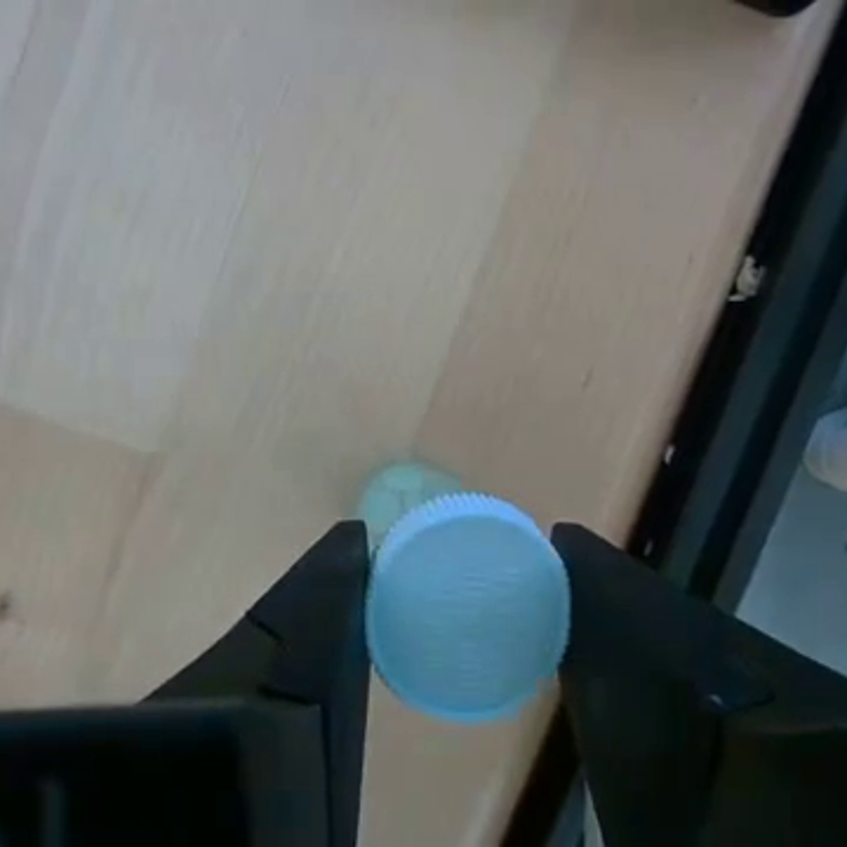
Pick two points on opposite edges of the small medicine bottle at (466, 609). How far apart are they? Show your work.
True span ≈ 2.8 cm
Edge pixels: (459, 486), (474, 723)
Apparent span = √((474 − 459)² + (723 − 486)²) = 237 px
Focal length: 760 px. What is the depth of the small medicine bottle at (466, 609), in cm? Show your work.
Distance from the camera = focal length × true span / apparent span = 760 × 2.8 / 237 = 9.0 cm
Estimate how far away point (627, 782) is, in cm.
7.3
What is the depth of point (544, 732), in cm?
16.6
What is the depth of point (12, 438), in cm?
14.9
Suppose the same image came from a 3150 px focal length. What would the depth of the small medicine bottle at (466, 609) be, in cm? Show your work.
Distance from the camera = focal length × true span / apparent span = 3150 × 2.8 / 237 = 37.2 cm
